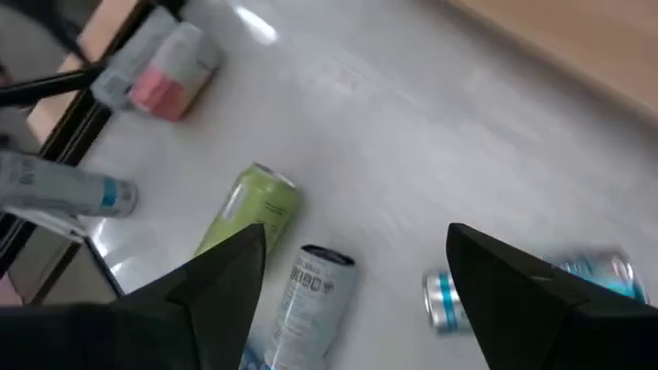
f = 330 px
- Estimate the straight-line distance from the gripper tips to the green can at (263, 195). [centimeters]
- About 21.3 cm straight-line.
- Estimate the straight-line distance from the gripper tips to the silvery canned beverage at (601, 266). [centimeters]
- About 21.0 cm straight-line.
